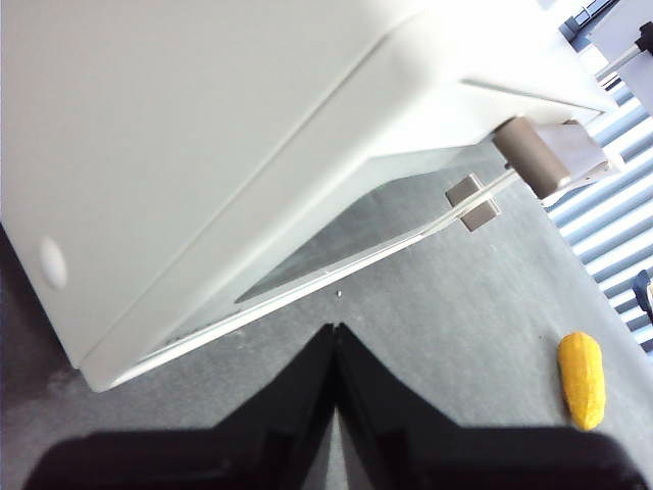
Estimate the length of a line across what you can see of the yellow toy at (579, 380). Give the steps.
Real span ≈ 4.4 cm
Endpoints: (562, 383), (604, 378)
Apparent span = √((604 - 562)² + (383 - 378)²) = 42 px
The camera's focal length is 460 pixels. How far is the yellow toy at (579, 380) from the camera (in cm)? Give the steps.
Depth = focal length × real span / apparent span = 460 × 4.4 / 42 = 48.2 cm
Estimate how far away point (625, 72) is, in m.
1.13
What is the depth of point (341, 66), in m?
0.09
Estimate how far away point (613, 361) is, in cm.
69.2
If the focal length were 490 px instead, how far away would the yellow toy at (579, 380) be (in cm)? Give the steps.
Depth = focal length × real span / apparent span = 490 × 4.4 / 42 = 51.3 cm
